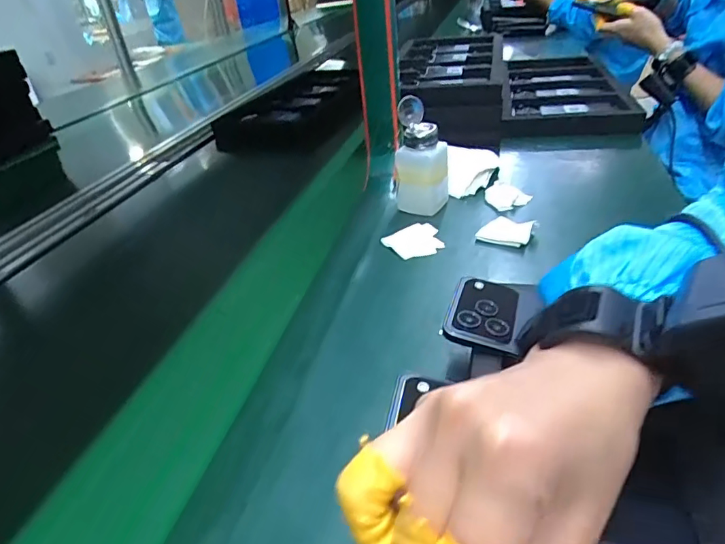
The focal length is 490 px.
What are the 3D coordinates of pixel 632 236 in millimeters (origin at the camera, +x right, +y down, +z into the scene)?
(149, -19, 272)

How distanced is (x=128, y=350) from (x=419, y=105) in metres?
1.866

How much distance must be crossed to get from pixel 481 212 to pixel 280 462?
38.7cm

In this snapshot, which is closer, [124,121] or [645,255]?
[645,255]

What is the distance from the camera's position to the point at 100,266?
77.24 inches

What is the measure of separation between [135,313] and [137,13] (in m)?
1.323

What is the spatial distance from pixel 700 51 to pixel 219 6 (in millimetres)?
2183

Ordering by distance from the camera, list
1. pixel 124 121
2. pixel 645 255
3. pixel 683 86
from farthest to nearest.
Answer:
pixel 124 121, pixel 683 86, pixel 645 255

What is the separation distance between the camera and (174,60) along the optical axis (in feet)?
7.594

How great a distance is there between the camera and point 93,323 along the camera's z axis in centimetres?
201.1

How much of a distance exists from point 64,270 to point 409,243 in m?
1.795

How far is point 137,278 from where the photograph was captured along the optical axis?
2.068 m

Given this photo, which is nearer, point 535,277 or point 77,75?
point 535,277

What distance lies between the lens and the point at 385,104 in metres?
0.628

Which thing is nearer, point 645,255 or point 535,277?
point 645,255

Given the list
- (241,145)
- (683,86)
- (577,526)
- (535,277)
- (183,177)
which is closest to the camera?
(577,526)

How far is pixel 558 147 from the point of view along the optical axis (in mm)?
730

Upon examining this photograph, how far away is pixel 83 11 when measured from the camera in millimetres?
2054

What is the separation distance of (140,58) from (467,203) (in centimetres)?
216.1

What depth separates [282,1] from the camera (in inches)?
85.22

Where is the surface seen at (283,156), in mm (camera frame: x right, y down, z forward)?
(-168, -248, 1059)

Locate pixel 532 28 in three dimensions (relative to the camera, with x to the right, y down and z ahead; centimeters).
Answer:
(50.4, -72.4, 146.9)

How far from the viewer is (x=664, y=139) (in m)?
0.931
